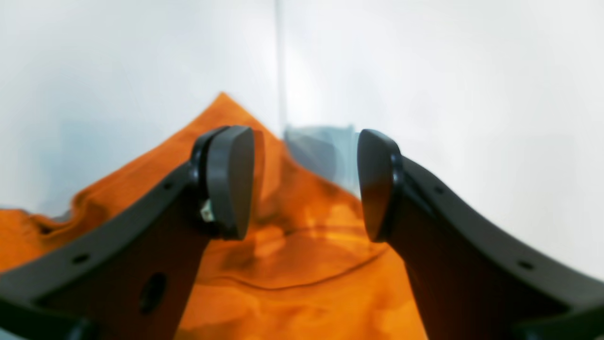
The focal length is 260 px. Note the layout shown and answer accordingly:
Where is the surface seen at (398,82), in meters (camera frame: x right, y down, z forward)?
(0.047, -0.043, 0.127)

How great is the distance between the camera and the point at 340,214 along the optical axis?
0.14m

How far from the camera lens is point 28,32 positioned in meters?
0.13

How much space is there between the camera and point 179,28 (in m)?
0.13

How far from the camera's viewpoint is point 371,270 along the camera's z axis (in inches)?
5.64

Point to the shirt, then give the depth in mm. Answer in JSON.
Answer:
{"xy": [292, 265], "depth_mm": 146}

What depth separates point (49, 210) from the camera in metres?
0.15

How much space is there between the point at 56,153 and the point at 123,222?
12.6 centimetres

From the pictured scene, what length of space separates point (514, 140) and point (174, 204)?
0.514ft

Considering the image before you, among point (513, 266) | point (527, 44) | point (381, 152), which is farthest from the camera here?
point (527, 44)

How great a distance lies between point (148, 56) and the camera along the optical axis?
0.425ft

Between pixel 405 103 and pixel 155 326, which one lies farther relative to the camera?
pixel 405 103

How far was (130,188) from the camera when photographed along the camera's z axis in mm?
141

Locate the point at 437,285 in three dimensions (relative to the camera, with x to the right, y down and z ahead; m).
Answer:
(0.035, 0.030, 0.066)

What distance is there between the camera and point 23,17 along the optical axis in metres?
0.13

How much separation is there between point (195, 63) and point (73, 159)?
89mm

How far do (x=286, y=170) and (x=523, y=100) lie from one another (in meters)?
0.12
